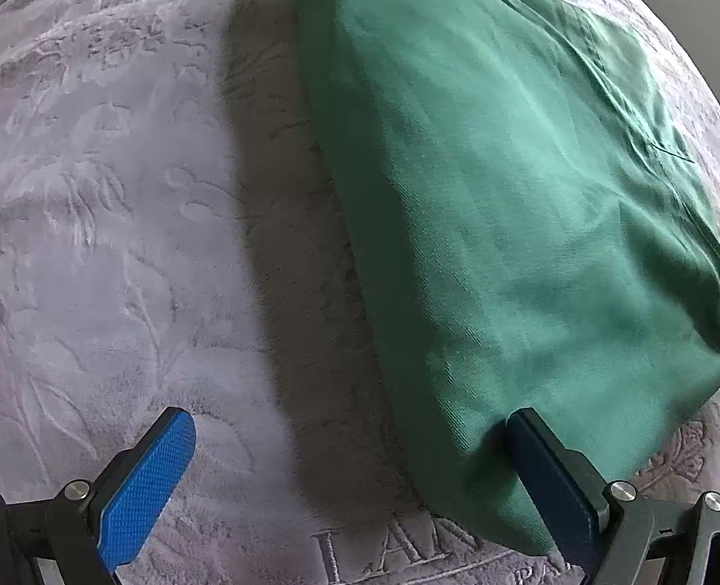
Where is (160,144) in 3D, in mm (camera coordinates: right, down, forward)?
(-98, -74, 156)

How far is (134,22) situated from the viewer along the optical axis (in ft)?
0.581

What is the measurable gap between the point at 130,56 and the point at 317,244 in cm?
18.3

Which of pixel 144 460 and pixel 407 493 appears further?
pixel 407 493

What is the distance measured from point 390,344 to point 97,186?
0.512 ft

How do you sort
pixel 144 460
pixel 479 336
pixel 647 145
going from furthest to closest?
pixel 647 145
pixel 479 336
pixel 144 460

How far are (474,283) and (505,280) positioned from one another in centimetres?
1.1

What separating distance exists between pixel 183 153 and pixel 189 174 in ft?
0.044

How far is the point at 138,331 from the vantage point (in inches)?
5.22

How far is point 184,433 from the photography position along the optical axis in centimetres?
10.4

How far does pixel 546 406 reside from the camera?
10.9 centimetres

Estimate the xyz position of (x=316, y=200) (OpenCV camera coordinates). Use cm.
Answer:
(-1.9, -4.0, 15.9)

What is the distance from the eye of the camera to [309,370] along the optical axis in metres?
0.140

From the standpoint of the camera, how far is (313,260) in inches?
5.98

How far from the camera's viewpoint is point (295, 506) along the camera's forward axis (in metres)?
0.124

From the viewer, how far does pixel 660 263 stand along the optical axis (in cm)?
14.0

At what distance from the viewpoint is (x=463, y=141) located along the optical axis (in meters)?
0.114

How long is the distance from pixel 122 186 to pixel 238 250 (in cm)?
7.1

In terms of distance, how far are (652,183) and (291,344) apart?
0.217 m

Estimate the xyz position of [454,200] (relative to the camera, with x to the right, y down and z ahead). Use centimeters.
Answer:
(2.9, -2.8, 11.0)

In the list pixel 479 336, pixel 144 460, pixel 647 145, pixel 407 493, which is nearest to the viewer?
pixel 144 460

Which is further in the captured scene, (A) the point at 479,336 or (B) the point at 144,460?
(A) the point at 479,336

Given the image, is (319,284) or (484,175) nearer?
(484,175)
